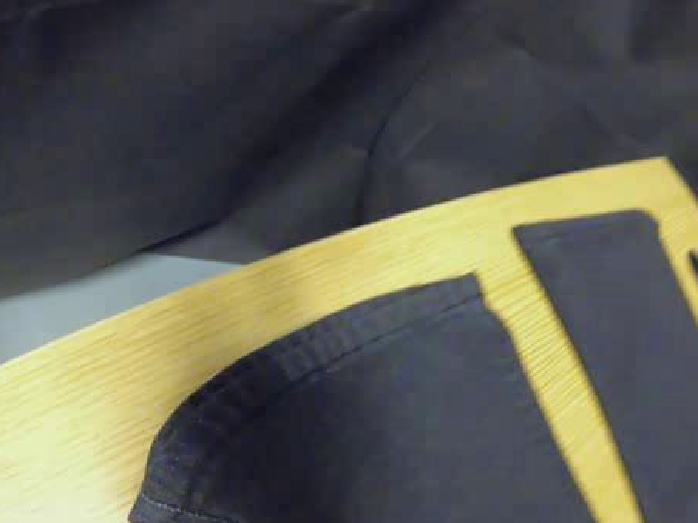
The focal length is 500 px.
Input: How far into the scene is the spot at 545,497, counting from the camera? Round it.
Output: Depth: 8 inches.
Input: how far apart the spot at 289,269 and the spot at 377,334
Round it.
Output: The distance is about 2 inches.
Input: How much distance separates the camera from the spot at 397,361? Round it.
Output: Depth: 8 inches.
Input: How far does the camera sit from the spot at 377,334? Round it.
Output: The spot at 377,334 sits about 8 inches away.
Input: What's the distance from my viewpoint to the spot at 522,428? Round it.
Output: Somewhere near 9 inches.
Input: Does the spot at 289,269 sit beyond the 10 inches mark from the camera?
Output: no
